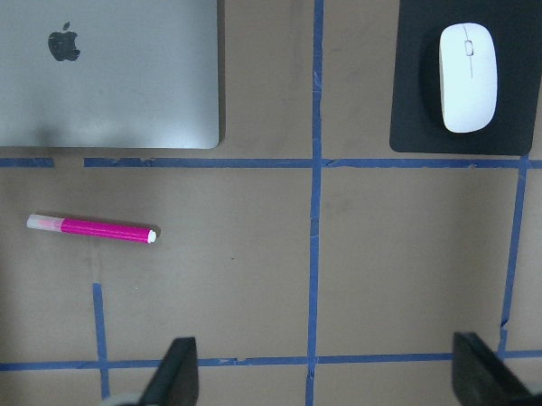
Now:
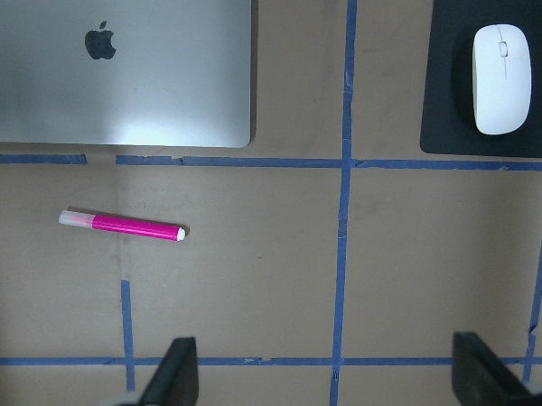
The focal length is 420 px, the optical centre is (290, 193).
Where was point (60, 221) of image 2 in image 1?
[29, 225]
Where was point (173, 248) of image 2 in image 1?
[145, 250]
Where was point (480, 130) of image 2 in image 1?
[448, 128]
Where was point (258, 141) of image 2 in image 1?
[228, 141]
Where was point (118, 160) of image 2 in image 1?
[86, 162]
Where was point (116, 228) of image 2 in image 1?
[85, 231]
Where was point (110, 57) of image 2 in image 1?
[75, 58]
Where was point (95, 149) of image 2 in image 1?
[62, 151]
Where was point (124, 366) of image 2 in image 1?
[97, 370]
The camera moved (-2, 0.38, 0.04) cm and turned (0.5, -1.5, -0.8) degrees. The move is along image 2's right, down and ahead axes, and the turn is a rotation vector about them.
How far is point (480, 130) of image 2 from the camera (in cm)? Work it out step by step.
Match in image 1: (448, 128)
Lens distortion: small
Without the rotation = (448, 128) rotated by (-0.5, 1.5, 0.8) degrees = (461, 133)
Disparity in x = 461 − 480 = -19 px
Pixels from centre = 461 − 290 = 171 px
Depth = (focal length × move right − pixels from centre × move ahead) ÷ disparity = (420 × (-2) − 171 × 0.04) ÷ (-19) = (-840 − 6.84) ÷ (-19) = -846.84 ÷ (-19) = 44.6 cm
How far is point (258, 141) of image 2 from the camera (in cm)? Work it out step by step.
Match in image 1: (228, 141)
Lens distortion: small
Without the rotation = (228, 141) rotated by (-0.5, 1.5, 0.8) degrees = (240, 144)
Disparity in x = 240 − 258 = -18 px
Pixels from centre = 240 − 290 = -50 px
Depth = (focal length × move right − pixels from centre × move ahead) ÷ disparity = (420 × (-2) − (-50) × 0.04) ÷ (-18) = (-840 − (-2)) ÷ (-18) = -838 ÷ (-18) = 46.6 cm
